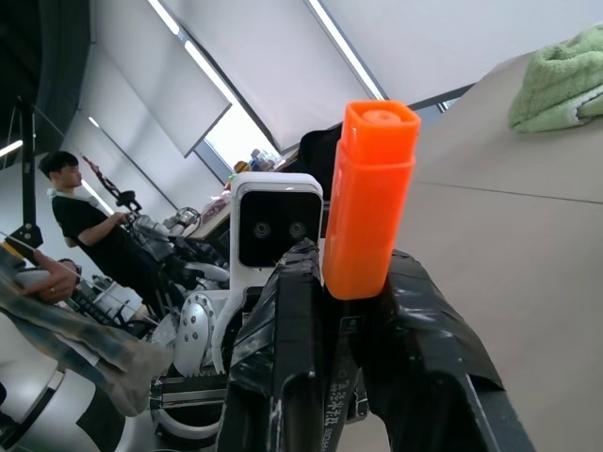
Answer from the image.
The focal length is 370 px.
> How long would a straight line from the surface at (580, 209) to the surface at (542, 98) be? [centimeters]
~19.2 centimetres
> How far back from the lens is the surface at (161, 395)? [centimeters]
~14.1 centimetres
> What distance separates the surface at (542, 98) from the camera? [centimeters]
~43.1 centimetres
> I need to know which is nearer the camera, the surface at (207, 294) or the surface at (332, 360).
The surface at (332, 360)
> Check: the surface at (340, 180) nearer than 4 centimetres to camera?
No
